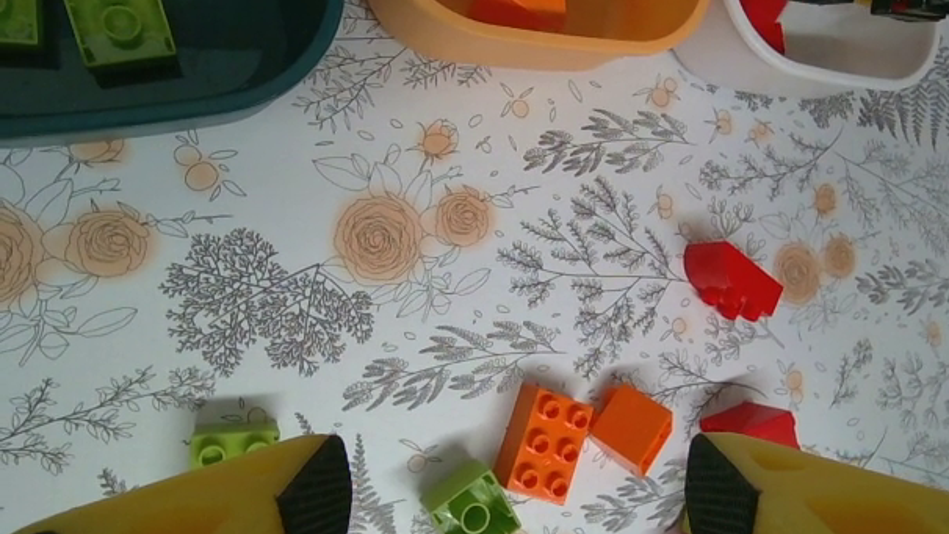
Query: If I want to set a napkin beside the green brick located at (472,511) on the side facing the red brick located at (733,279), which side of the green brick located at (472,511) is that in the image, left or right?
Result: Right
Query: If the green brick located at (472,511) and the red brick located at (733,279) traded places, would the green brick located at (472,511) end up to the right or left of the red brick located at (733,279)?
Result: Right
